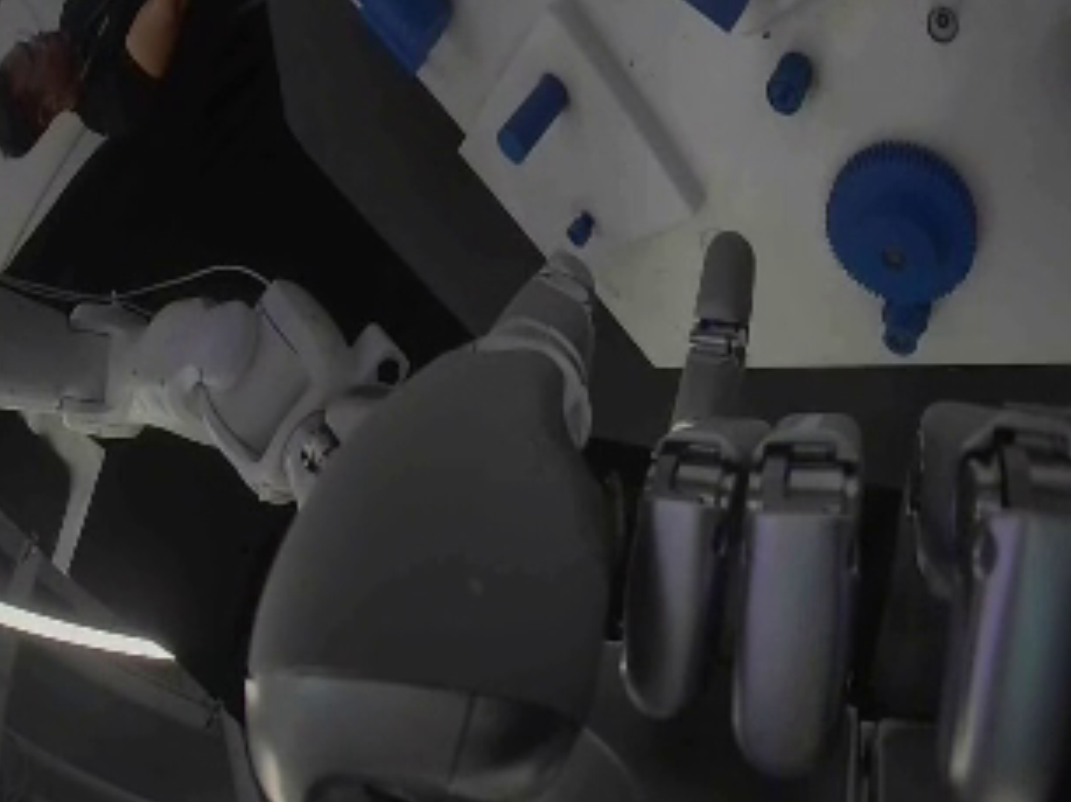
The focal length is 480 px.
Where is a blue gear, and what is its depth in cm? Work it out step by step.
Location: (897, 215)
Endpoints: (861, 151), (944, 296)
Apparent size = √((944 − 861)² + (296 − 151)²) = 167 px
Physical size ≈ 5.9 cm
Depth = focal length × physical size ÷ apparent size = 480 × 5.9 ÷ 167 = 17.0 cm
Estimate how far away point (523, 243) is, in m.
0.388
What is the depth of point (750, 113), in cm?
18.6
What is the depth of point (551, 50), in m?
0.203
